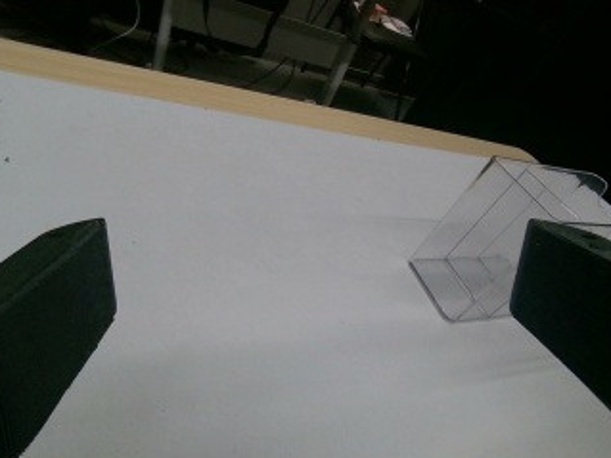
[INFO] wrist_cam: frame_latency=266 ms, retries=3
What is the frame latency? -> 266 ms
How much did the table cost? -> I can't tell the table's price from a photo.
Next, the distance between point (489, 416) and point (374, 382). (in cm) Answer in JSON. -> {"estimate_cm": 7.6}
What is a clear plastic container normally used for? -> Holding or storing things
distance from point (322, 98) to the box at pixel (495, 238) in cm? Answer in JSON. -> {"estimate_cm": 177.4}
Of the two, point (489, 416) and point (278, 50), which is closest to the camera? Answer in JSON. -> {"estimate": "point (489, 416)"}
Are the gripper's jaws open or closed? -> Open
